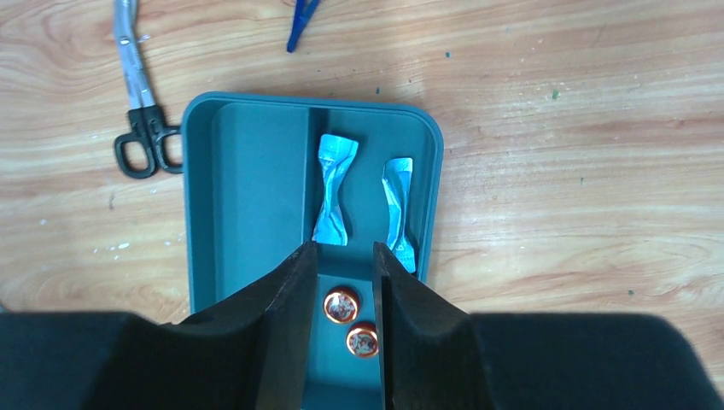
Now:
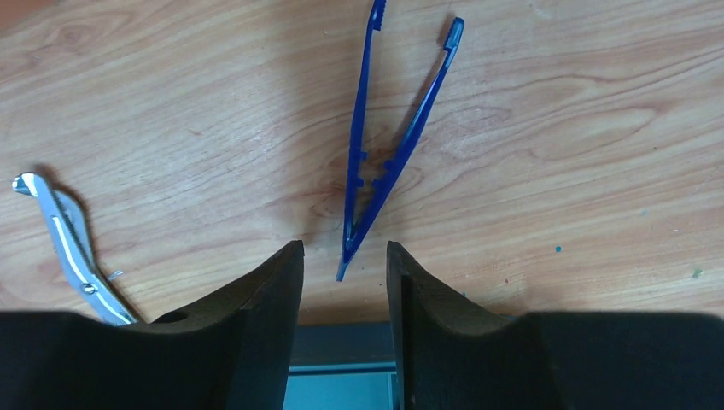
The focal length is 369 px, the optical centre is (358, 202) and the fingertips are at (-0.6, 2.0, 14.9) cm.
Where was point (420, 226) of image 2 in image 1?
[350, 21]
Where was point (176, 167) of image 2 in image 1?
out of view
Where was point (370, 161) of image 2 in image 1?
out of view
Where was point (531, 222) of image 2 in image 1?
[427, 27]
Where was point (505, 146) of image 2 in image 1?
out of view
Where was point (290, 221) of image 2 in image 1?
[266, 6]
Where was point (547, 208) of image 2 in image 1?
[438, 16]
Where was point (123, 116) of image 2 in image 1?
out of view
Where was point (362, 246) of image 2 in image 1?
[307, 33]
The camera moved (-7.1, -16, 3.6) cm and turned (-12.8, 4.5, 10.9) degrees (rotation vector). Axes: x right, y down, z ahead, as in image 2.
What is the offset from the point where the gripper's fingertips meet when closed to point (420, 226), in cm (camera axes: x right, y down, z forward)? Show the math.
Same point in image 1: (350, 21)
Lens distortion: small
With the camera's turn undone = (350, 21) rotated by (12.8, -4.5, -10.9) degrees = (269, -89)
Shift in y = -89 - 226 = -315 px
Pixels from centre = -89 - 202 = -291 px
Depth = (focal length · move down - pixels from centre · move ahead) / shift = (369 · (-16) - (-291) · 3.6) / (-315) = (-5904 - (-1047.6)) / (-315) = -4856.4 / (-315) = 15.4 cm
Right of the camera = (x - centre x) · depth / focal length = (420 - 358) · 15.4 / 369 = 2.6 cm
Down from the camera = (y - centre y) · depth / focal length = (226 - 202) · 15.4 / 369 = 1.0 cm
Offset = (right, down, depth) - fingertips = (2.6, 1.0, 15.4) - (-0.6, 2.0, 14.9) = (3.2, -1.0, 0.5) cm
Between the fingers? maybe
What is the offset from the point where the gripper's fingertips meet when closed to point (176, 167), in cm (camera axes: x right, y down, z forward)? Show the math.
Same point in image 1: out of view, so can't triangulate
Depth ≈ 14.0 cm
Right of the camera = (x - centre x) · depth / focal length = (176 - 358) · 14.0 / 369 = -6.9 cm
Down from the camera = (y - centre y) · depth / focal length = (167 - 202) · 14.0 / 369 = -1.3 cm
Offset = (right, down, depth) - fingertips = (-6.9, -1.3, 14.0) - (-0.6, 2.0, 14.9) = (-6.3, -3.3, -0.9) cm
Between the fingers? no
